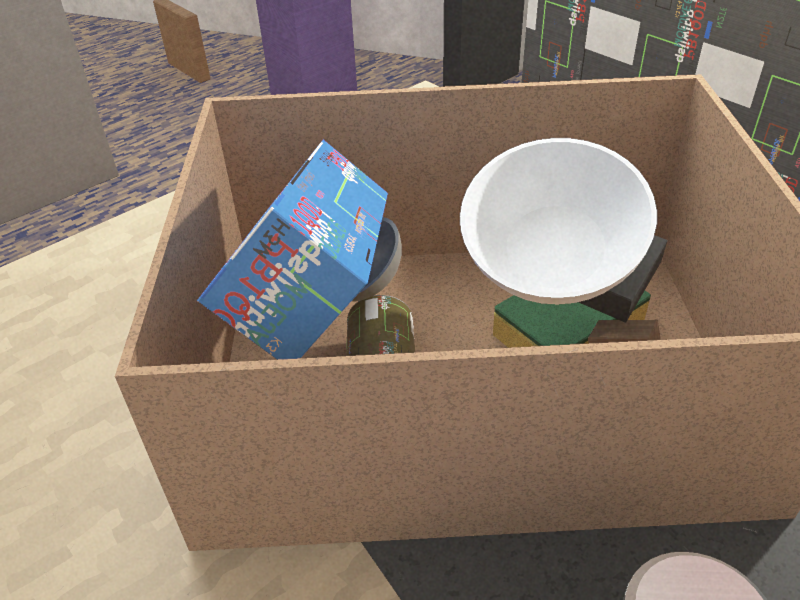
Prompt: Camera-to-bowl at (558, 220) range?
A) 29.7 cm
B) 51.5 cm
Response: B

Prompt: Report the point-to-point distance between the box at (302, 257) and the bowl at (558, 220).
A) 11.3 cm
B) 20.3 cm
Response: B

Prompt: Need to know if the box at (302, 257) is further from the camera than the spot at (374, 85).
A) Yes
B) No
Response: B

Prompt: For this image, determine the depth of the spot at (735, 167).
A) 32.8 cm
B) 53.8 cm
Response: B

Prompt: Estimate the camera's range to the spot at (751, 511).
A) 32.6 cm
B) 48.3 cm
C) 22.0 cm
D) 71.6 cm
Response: B

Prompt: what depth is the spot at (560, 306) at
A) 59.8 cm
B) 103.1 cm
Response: A

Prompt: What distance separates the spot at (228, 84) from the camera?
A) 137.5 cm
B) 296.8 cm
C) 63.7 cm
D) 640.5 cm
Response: B

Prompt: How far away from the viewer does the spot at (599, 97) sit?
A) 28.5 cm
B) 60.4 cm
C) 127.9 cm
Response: B

